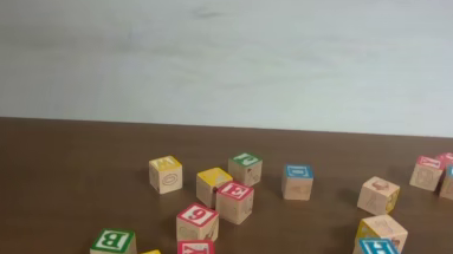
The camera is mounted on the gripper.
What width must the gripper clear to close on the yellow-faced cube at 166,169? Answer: Something like 3.7 cm.
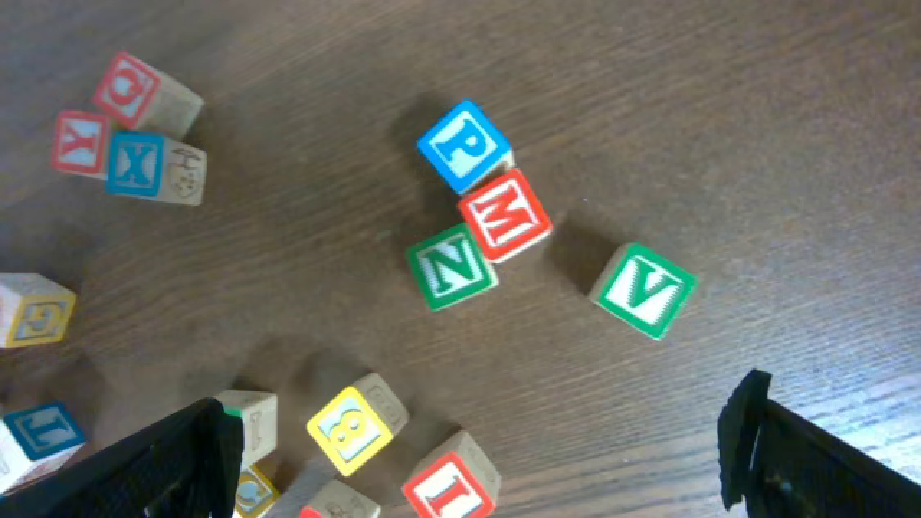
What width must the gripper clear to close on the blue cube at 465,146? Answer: Something like 3.1 cm.
